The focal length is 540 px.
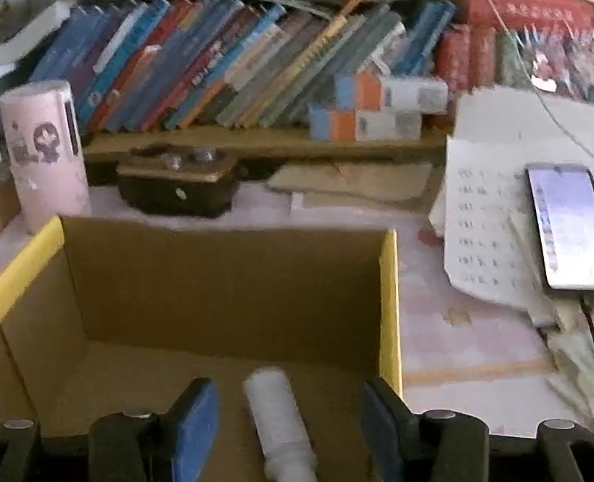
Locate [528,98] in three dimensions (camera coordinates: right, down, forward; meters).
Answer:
(0.272, -0.170, 0.584)

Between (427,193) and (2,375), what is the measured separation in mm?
498

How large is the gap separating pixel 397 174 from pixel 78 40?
0.469 meters

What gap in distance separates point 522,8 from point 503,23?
0.041m

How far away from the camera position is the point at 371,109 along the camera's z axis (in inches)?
26.80

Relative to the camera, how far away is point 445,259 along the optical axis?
0.484 meters

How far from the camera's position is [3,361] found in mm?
298

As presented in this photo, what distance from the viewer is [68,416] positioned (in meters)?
0.351

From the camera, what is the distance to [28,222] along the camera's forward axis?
568 mm

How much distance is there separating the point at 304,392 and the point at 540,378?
182mm

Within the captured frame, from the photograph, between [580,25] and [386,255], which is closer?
[386,255]

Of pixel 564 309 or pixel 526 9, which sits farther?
pixel 526 9

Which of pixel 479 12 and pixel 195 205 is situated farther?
pixel 479 12

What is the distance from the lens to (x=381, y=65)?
70.1 centimetres

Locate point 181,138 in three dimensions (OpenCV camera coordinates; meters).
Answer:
(-0.157, -0.140, 0.721)

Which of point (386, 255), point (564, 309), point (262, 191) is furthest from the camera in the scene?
point (262, 191)

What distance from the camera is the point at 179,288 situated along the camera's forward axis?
1.231 ft

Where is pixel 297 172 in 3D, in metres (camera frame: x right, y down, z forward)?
(0.001, -0.087, 0.684)

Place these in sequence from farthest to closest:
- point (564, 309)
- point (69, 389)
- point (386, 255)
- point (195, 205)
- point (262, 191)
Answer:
point (262, 191), point (195, 205), point (564, 309), point (69, 389), point (386, 255)

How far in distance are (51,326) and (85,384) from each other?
0.179 feet

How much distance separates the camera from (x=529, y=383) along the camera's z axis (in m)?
0.375

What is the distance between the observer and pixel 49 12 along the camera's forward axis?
611 mm

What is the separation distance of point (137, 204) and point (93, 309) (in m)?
0.234
